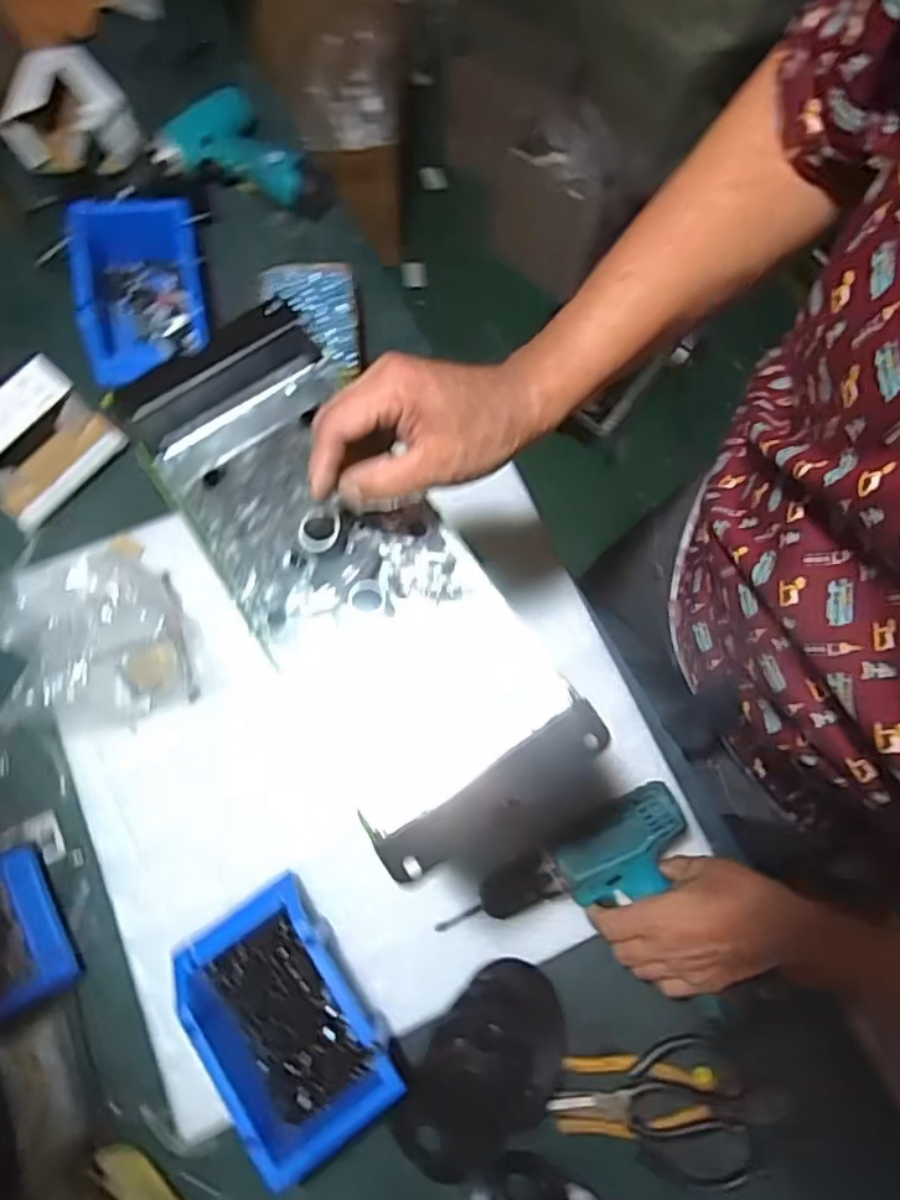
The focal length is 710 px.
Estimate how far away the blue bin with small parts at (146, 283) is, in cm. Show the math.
Opposite edges: (117, 200), (117, 390)
True size ≈ 20.3 cm
Apparent size = 390 − 200 = 190 px
Depth = focal length × true size ÷ apparent size = 710 × 20.3 ÷ 190 = 75.9 cm
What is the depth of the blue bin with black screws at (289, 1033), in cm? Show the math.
Opposite edges: (220, 919), (347, 1144)
True size ≈ 20.9 cm
Apparent size = √((347 − 220)² + (1144 − 919)²) = 258 px
Depth = focal length × true size ÷ apparent size = 710 × 20.9 ÷ 258 = 57.5 cm
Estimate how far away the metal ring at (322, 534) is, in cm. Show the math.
Opposite edges: (319, 506), (319, 555)
True size ≈ 3.0 cm
Apparent size = 555 − 506 = 49 px
Depth = focal length × true size ÷ apparent size = 710 × 3.0 ÷ 49 = 43.5 cm
